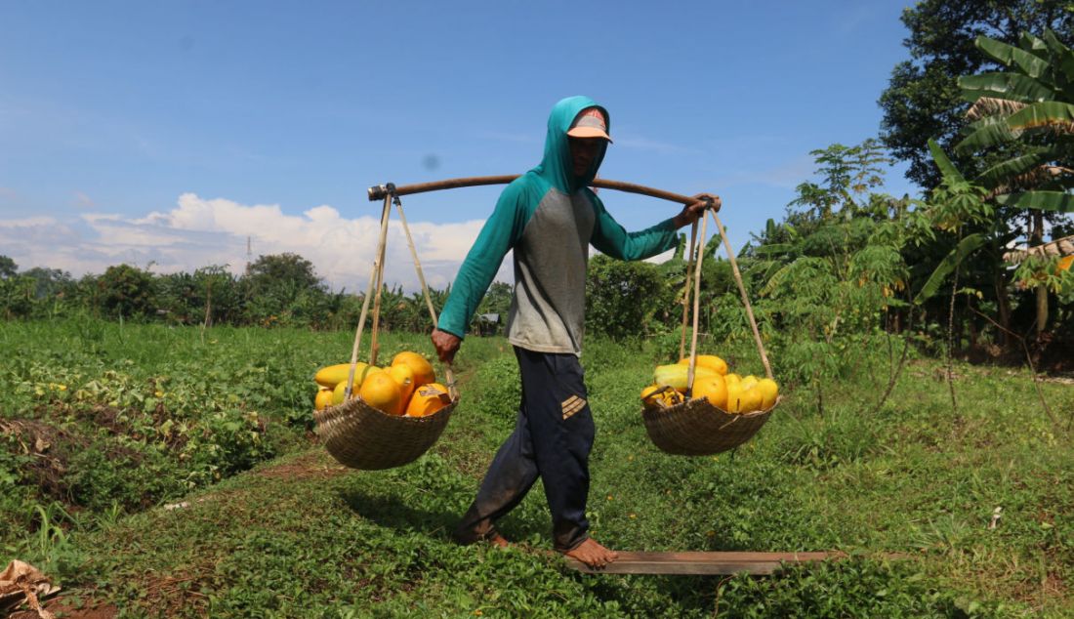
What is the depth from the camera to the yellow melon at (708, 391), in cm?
334.6
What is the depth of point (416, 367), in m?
3.422
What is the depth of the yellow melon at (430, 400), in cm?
332.2
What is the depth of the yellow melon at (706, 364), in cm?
373.6
